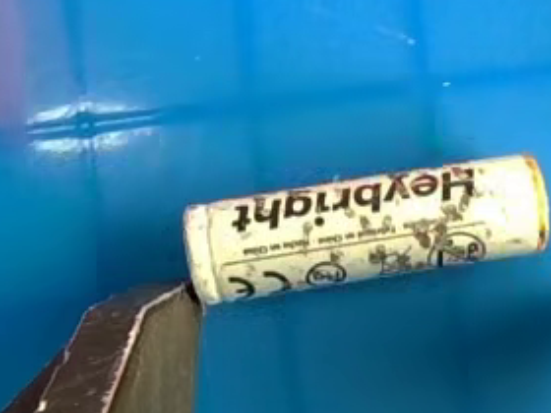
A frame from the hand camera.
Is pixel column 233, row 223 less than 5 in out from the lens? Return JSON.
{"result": true}
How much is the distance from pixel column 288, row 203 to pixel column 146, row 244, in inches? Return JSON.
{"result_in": 1}
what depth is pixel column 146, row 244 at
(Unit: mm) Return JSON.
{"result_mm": 114}
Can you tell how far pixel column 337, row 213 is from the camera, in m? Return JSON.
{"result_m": 0.10}
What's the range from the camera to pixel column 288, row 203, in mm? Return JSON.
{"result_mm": 98}
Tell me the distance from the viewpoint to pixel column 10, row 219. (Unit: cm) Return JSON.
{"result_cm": 12}
